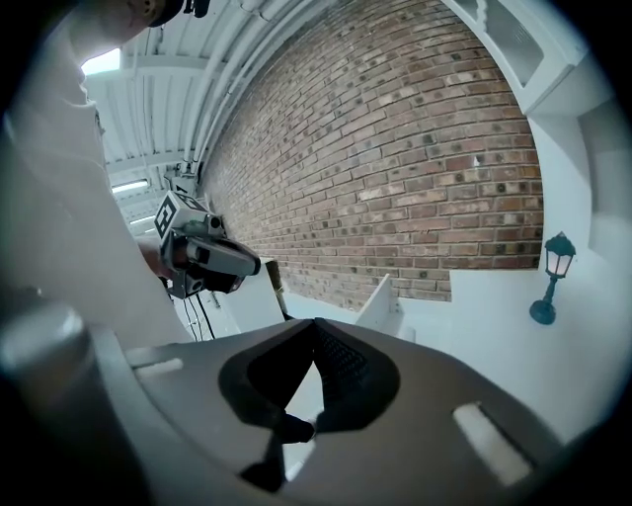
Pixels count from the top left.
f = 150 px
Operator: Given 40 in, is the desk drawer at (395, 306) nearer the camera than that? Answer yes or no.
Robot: yes
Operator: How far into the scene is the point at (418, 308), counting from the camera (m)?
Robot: Maybe 0.531 m.
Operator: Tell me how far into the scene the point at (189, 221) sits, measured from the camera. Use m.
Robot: I'd say 0.180 m.
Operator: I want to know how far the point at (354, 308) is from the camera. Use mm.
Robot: It's roughly 987 mm from the lens.
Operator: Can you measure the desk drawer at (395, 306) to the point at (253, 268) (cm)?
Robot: Looks like 64.9 cm.
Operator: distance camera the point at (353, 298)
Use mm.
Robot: 968 mm.
